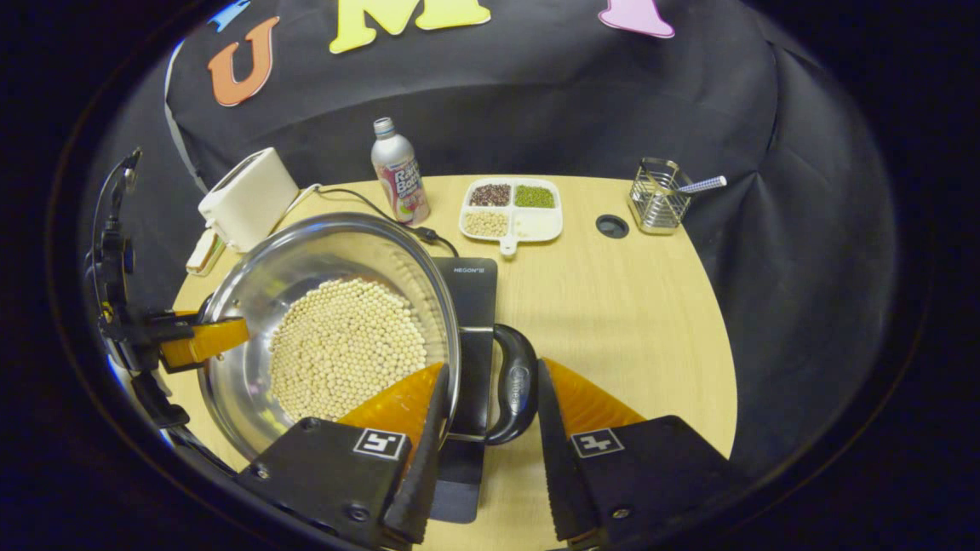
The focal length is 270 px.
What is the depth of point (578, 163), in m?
0.584
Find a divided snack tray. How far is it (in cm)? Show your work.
Pixel: (535, 223)
Opposite edges: (460, 216), (562, 216)
Span in pixels = 562 - 460 = 102 px
Physical span ≈ 16.1 cm
Depth = focal length * physical span / span in pixels = 270 * 16.1 / 102 = 42.6 cm
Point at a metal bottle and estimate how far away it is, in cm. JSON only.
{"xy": [392, 151], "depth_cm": 34.0}
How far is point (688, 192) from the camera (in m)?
0.299
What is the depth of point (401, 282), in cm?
22.3
